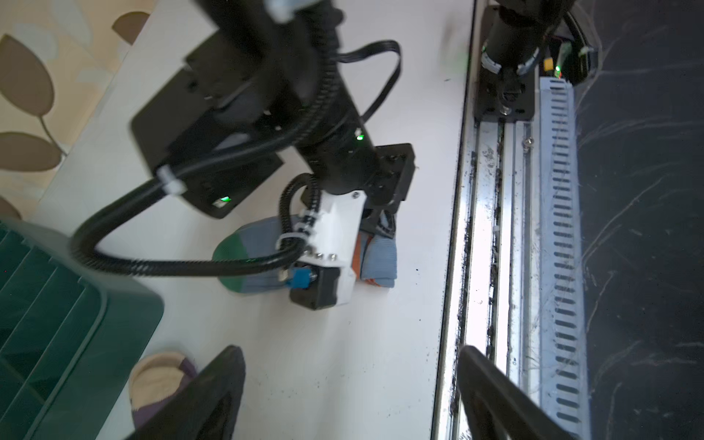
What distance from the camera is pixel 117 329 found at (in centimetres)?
27.3

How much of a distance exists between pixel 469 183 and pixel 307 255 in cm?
23.1

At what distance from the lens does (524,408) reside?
2.49 inches

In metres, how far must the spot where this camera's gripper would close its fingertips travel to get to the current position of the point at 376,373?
0.202

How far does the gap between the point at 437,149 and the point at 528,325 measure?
0.710ft

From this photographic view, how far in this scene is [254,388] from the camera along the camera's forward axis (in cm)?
28.2

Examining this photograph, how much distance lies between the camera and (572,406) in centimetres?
22.5

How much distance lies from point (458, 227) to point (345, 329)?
176 mm

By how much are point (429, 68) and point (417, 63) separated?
22mm

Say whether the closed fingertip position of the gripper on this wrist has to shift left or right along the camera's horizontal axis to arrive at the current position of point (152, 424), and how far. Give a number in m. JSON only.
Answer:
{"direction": "left", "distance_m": 0.048}

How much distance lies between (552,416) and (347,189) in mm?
270

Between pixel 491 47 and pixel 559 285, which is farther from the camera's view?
pixel 491 47

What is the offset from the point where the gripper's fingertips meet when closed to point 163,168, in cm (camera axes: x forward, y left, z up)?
(3.0, 9.5, 7.5)

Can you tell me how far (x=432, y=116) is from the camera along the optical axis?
1.148 ft

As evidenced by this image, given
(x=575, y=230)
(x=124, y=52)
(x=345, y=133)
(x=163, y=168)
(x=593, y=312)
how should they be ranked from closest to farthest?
(x=163, y=168) < (x=345, y=133) < (x=593, y=312) < (x=575, y=230) < (x=124, y=52)

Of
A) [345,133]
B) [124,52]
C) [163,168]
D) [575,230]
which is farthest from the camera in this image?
[124,52]

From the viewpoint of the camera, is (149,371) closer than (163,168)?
No

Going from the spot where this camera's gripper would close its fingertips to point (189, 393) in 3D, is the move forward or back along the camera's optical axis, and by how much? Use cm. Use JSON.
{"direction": "back", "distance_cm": 2.6}

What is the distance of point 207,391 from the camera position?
7.1 centimetres

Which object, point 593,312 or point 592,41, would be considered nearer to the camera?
point 593,312

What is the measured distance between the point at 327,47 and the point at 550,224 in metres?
0.295

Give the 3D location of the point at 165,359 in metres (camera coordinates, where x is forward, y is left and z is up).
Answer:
(0.290, 0.221, -0.155)

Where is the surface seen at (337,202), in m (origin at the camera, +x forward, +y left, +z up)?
(0.199, 0.011, 0.013)

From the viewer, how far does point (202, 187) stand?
14.2 centimetres

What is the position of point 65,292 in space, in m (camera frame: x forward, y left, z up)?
(0.313, 0.367, -0.087)

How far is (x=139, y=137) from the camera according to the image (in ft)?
0.421

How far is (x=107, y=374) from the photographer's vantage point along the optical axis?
28.1cm
